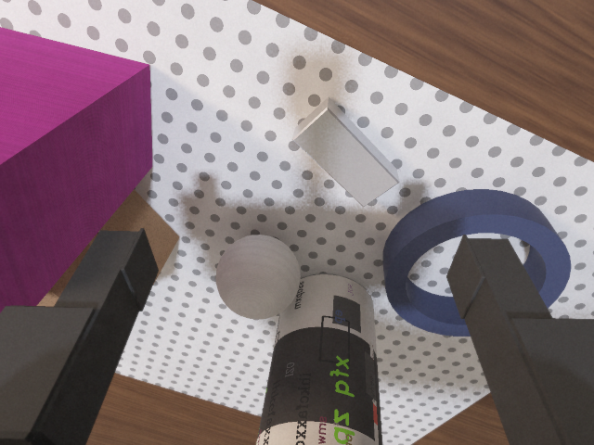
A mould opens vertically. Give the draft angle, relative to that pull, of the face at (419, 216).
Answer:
Approx. 0 degrees
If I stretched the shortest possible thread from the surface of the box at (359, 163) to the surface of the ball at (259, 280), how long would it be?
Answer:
Approx. 0.051 meters
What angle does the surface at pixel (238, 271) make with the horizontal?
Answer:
Approx. 52 degrees
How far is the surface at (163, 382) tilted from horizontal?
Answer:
Approx. 0 degrees
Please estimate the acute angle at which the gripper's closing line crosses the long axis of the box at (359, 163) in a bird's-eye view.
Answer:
Approx. 44 degrees
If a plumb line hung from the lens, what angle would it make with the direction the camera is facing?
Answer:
Approx. 38 degrees
